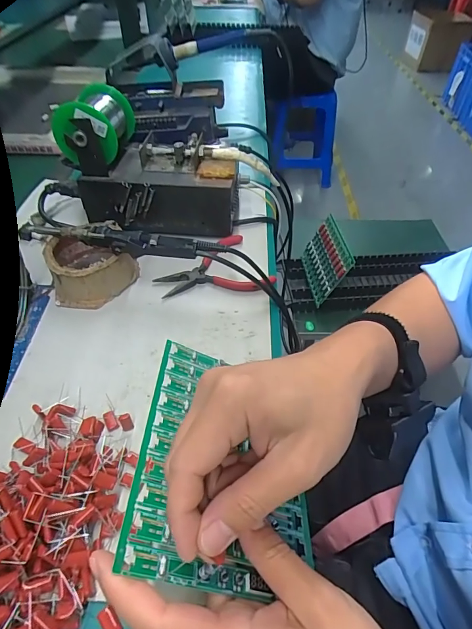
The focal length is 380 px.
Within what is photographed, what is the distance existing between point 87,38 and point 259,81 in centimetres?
64.5

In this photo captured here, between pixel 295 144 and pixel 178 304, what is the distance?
1.823m

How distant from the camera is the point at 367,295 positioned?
0.769 metres

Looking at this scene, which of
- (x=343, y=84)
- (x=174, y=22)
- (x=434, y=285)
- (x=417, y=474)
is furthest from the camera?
(x=343, y=84)

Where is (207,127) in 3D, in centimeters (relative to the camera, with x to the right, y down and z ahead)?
(-3.9, -25.3, 51.9)

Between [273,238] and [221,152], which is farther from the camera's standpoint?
[273,238]

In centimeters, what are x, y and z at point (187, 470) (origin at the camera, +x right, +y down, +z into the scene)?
(-2.3, 7.3, 18.1)

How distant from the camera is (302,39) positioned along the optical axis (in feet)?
4.065

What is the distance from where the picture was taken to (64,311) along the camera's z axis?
38.9cm

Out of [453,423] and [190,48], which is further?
[190,48]

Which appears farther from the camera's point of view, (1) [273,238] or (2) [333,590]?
(1) [273,238]

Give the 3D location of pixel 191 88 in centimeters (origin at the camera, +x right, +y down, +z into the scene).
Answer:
(-6.5, -33.2, 56.2)

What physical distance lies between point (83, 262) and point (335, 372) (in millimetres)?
332

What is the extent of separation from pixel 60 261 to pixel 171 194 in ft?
0.474

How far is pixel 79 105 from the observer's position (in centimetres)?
39.7

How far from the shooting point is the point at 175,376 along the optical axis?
292 millimetres

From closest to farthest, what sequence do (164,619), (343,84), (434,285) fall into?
(164,619) < (434,285) < (343,84)

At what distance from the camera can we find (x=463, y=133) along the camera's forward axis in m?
2.348

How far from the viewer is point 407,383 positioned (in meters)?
0.281

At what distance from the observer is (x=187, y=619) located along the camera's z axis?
0.174 meters

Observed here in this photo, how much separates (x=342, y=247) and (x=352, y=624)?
610mm

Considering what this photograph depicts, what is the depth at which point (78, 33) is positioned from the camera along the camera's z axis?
1.169 meters

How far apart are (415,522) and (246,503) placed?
279mm
